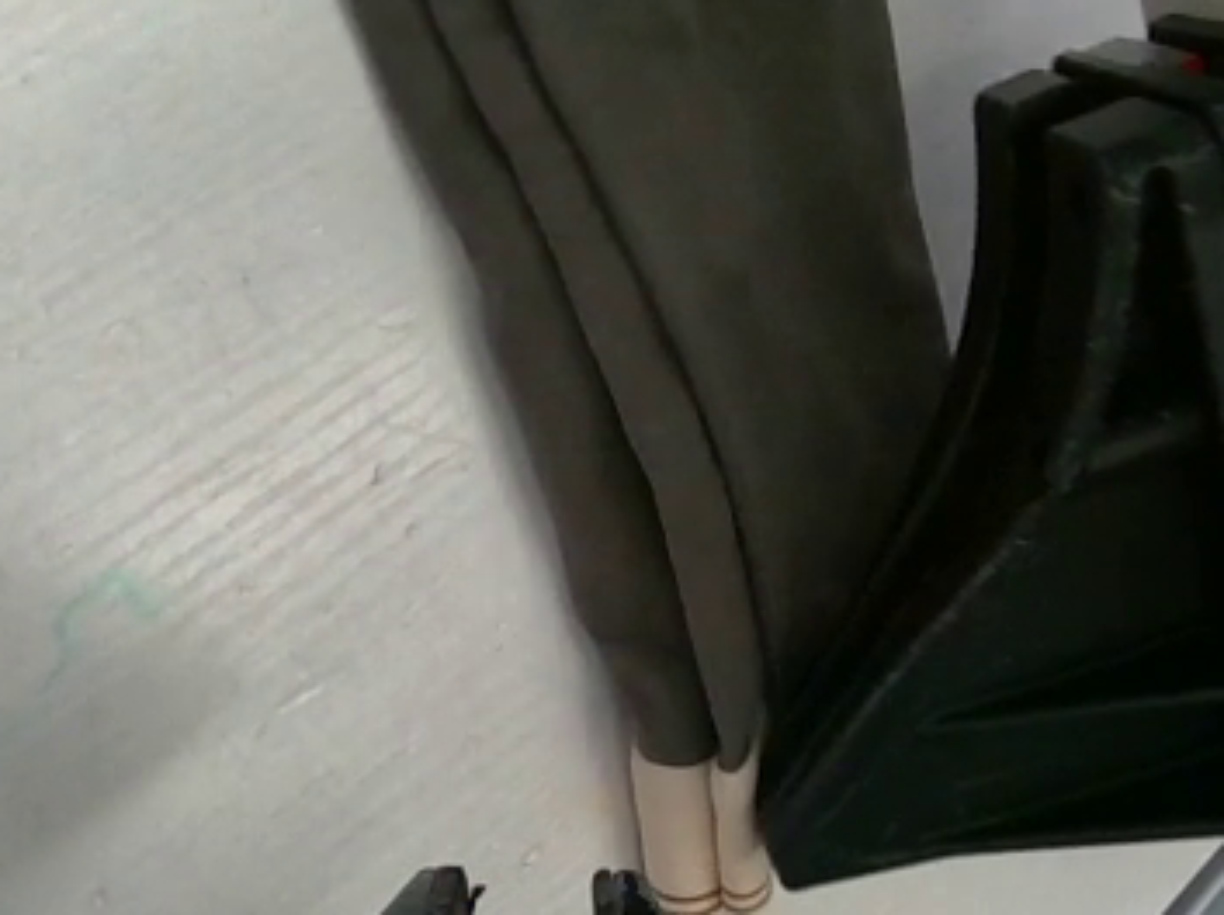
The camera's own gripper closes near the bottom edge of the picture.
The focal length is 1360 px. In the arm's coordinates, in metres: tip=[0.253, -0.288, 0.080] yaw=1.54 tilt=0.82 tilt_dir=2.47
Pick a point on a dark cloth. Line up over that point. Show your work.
Dark cloth: pixel (622, 19)
Spot straight below the gripper: (298, 741)
Offset right in the image ~ 0.044 m
Offset up in the image ~ 0.104 m
Image right, in the arm's axes = (cos(yaw), sin(yaw)) = (cos(1.54), sin(1.54)) = (0.031, 1.000)
Image up, in the arm's axes = (-sin(yaw), cos(yaw)) = (-1.000, 0.031)
Move = offset right * image right + offset up * image up = 0.044 * (0.031, 1.000) + 0.104 * (-1.000, 0.031) = (-0.103, 0.047) m
Goal = tip + move = (0.253, -0.288) + (-0.103, 0.047) = (0.150, -0.241) m
Length of the move = sqrt((-0.103)**2 + 0.047**2) = 0.113 m
Lined up already (within 0.02 m)? 0.113 >= 0.02, so no
